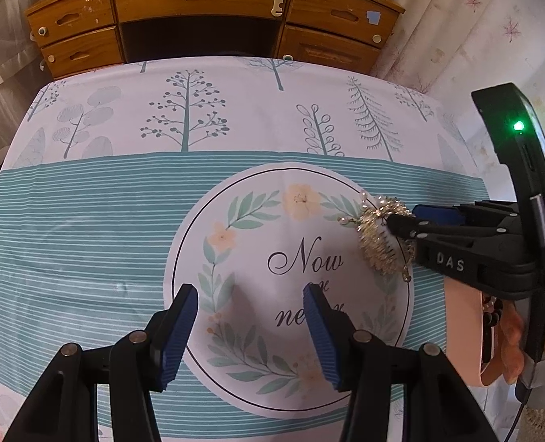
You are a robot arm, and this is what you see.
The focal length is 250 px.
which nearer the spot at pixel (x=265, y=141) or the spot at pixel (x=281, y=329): spot at pixel (x=281, y=329)
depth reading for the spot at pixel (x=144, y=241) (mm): 164
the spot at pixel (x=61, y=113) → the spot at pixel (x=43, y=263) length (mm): 182
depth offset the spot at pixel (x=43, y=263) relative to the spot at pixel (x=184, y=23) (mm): -371
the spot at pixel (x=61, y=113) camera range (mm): 188
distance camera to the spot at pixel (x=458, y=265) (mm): 103
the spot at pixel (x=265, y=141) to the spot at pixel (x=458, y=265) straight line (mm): 183
